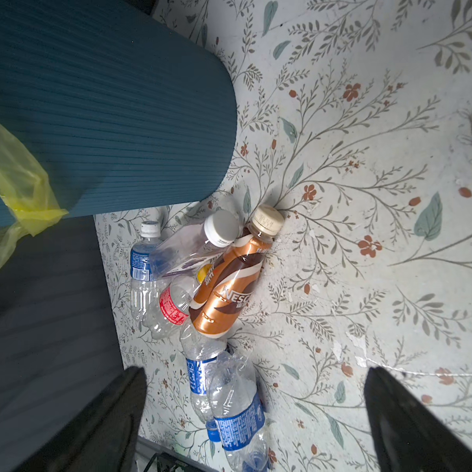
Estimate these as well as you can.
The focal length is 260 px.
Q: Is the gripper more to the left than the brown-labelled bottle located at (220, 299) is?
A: nope
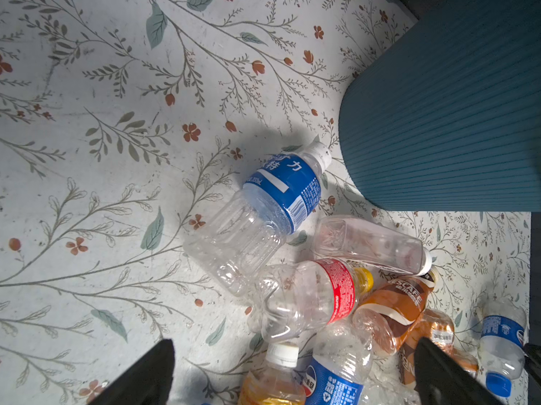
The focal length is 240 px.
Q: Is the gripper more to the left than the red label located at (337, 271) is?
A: yep
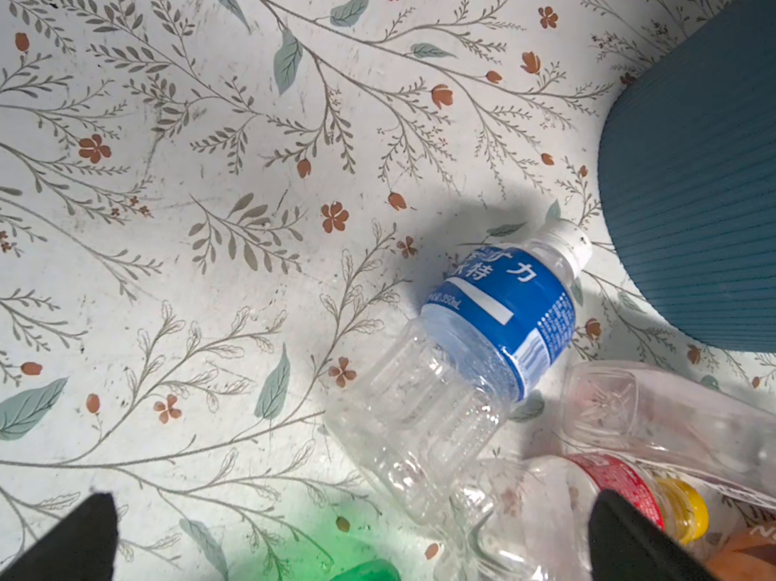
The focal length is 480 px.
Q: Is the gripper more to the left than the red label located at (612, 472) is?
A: yep
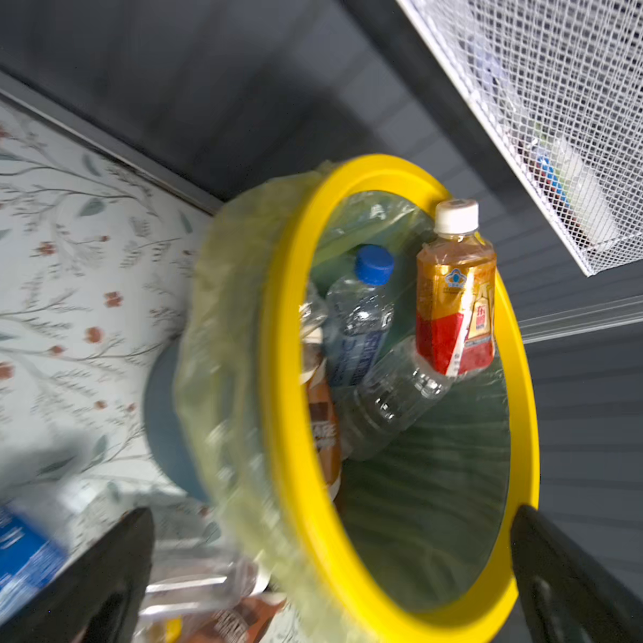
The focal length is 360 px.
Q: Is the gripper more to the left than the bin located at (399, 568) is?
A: yep
